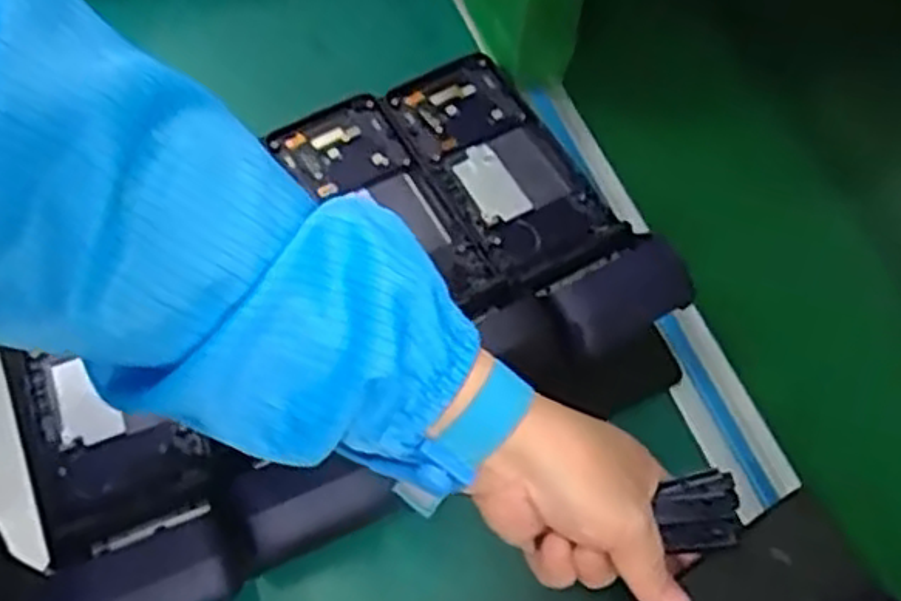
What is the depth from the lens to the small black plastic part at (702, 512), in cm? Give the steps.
Edge pixels: (652, 512), (739, 512)
True size parallel to the image plane ≈ 3.9 cm
Apparent size = 739 - 652 = 87 px
Focal length ≈ 910 px
Distance from the camera = focal length × true size / apparent size = 910 × 3.9 / 87 = 40.8 cm
